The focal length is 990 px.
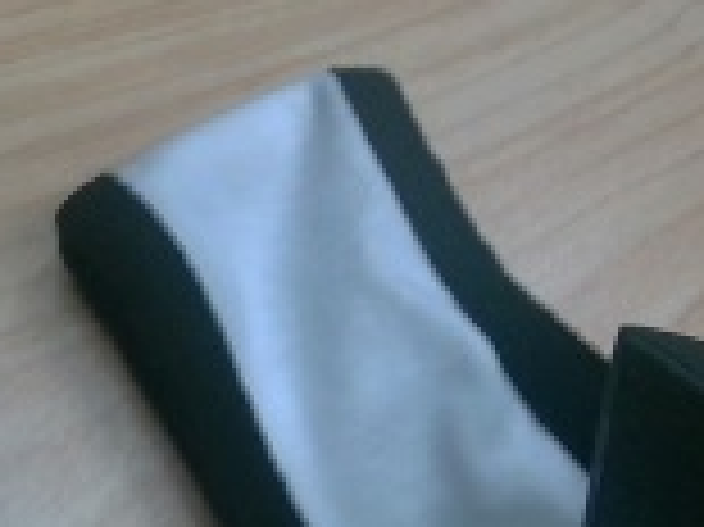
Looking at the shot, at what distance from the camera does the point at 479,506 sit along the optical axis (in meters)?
0.12

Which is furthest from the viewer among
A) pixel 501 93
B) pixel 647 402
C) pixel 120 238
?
pixel 501 93

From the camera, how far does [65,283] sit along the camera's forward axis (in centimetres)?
12.2

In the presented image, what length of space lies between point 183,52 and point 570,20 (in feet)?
0.21

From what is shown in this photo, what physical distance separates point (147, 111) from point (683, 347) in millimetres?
79

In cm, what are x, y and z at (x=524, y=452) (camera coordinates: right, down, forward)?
(1.9, 2.1, 11.6)

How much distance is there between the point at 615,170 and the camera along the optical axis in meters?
0.15

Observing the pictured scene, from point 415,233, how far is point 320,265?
15 mm

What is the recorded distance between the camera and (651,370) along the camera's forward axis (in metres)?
0.09

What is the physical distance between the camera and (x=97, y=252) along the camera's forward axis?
12.0 cm

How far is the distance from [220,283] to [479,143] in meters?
0.05

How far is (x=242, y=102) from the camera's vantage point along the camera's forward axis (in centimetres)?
14.4

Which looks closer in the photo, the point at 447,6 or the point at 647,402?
the point at 647,402

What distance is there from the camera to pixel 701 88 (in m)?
0.17

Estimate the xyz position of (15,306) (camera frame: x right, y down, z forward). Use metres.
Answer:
(-0.042, 0.005, 0.118)

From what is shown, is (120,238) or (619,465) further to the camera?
(120,238)

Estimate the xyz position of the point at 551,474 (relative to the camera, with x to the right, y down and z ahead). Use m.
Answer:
(0.021, 0.024, 0.115)

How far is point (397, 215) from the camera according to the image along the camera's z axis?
0.446 ft

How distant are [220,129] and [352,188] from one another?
0.02 m

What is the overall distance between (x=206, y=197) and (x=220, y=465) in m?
0.04

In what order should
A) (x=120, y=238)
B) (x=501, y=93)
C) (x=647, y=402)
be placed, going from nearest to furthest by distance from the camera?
(x=647, y=402) < (x=120, y=238) < (x=501, y=93)

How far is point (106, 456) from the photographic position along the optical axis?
0.365 feet
